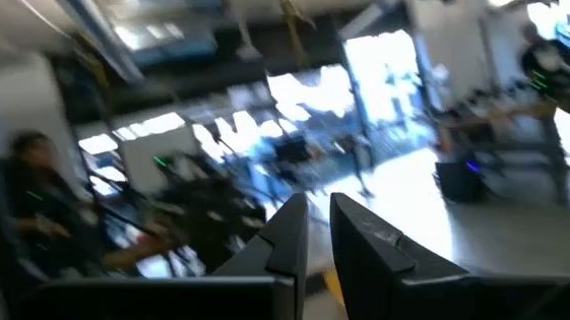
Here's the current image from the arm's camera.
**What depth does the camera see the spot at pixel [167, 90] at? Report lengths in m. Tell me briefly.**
About 3.04 m.

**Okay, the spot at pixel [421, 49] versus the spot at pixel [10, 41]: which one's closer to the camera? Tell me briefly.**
I'd say the spot at pixel [10, 41].

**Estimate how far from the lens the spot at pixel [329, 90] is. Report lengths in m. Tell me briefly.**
Looks like 3.50 m.

